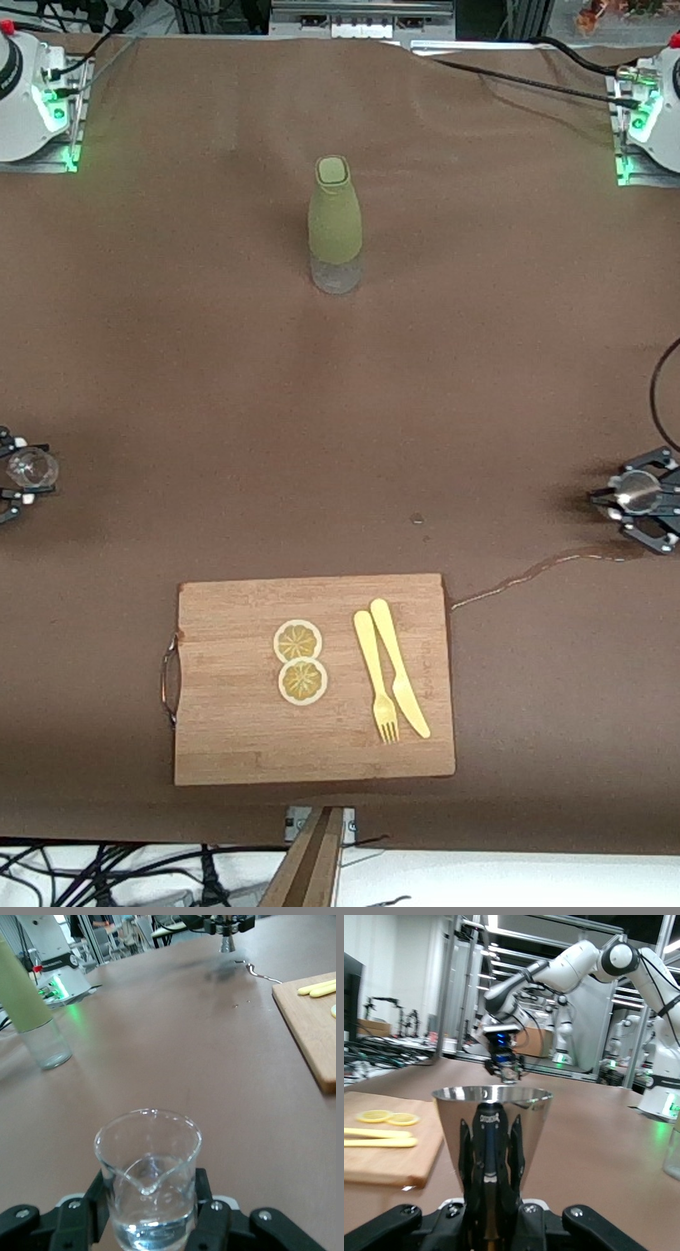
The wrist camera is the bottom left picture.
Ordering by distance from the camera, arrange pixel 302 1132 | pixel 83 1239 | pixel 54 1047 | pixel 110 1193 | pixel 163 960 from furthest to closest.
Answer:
pixel 163 960, pixel 54 1047, pixel 302 1132, pixel 110 1193, pixel 83 1239

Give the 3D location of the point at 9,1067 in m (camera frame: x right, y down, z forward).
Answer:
(-0.356, -0.035, 0.609)

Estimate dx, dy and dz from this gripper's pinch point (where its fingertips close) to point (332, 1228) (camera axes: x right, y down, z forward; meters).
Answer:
(0.119, 0.037, 0.014)

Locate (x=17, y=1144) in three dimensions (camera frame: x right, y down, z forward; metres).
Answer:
(-0.199, 0.081, 0.360)

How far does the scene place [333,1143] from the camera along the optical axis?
22.9cm

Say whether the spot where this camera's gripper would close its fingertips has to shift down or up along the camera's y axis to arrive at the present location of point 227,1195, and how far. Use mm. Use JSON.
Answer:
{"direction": "down", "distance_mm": 31}

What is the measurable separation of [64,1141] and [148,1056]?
7.71 inches

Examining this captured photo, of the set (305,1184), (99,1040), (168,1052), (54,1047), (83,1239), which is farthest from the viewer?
(99,1040)

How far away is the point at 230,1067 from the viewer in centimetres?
36.5

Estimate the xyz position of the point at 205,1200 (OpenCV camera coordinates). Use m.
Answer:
(0.017, 0.053, 0.122)

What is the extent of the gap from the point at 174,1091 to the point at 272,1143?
149 millimetres

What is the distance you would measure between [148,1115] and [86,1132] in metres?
0.19

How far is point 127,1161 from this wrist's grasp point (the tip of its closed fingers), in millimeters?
21

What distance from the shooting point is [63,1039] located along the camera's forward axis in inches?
21.60

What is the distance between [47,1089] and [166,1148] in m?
0.37

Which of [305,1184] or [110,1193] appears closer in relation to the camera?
[110,1193]

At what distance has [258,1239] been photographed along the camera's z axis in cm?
10.1

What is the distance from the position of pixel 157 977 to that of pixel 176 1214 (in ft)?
3.00

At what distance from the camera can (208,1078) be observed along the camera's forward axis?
1.182 ft

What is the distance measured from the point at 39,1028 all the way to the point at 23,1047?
0.24 meters

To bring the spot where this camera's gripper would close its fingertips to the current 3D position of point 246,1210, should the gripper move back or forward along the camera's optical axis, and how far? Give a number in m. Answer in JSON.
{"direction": "forward", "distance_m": 0.040}

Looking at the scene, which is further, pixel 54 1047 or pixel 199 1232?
pixel 54 1047

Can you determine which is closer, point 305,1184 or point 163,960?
point 305,1184

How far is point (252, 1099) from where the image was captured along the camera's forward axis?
30.2 cm

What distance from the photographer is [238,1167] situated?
9.31 inches

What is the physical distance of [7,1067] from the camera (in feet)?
2.01

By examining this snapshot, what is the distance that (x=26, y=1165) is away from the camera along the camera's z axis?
32.1 centimetres
